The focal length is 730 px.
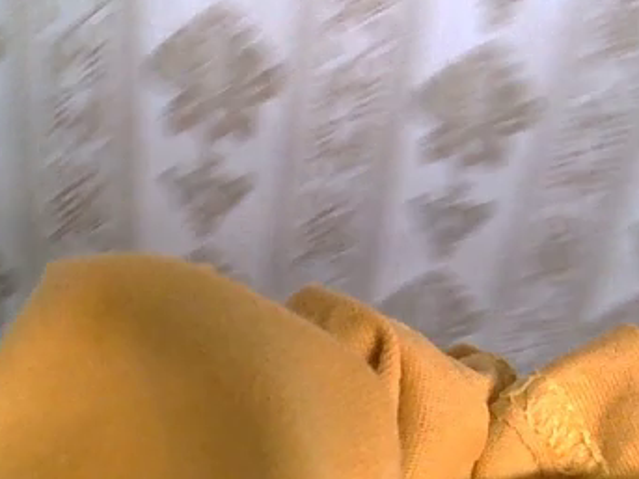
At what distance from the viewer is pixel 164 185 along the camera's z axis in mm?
409

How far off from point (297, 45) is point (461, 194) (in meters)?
0.13

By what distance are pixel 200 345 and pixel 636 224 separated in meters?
0.42

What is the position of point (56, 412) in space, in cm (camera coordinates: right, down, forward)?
(-2.6, 1.7, 7.1)

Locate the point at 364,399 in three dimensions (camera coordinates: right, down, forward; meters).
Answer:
(0.004, 0.016, 0.072)

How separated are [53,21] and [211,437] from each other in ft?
1.16

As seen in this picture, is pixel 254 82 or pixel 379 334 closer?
pixel 379 334

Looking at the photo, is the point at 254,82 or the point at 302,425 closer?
the point at 302,425

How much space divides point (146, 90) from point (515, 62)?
0.643 feet

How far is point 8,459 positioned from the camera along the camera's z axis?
7.0 cm

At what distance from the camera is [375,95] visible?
1.301 feet

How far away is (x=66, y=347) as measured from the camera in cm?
7.3

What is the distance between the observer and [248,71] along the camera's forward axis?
38.7 cm

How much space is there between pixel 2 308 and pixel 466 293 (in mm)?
281

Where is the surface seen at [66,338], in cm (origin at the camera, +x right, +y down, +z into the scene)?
(-2.6, 1.0, 7.4)

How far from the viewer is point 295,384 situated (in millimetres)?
68

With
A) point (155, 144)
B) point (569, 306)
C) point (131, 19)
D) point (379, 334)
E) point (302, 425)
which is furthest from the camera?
point (569, 306)

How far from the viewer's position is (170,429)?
0.07 m

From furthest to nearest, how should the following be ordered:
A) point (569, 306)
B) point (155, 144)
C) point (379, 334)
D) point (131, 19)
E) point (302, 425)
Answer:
point (569, 306)
point (155, 144)
point (131, 19)
point (379, 334)
point (302, 425)

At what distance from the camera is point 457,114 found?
40.3cm

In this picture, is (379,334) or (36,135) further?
(36,135)

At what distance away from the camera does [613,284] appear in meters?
0.45
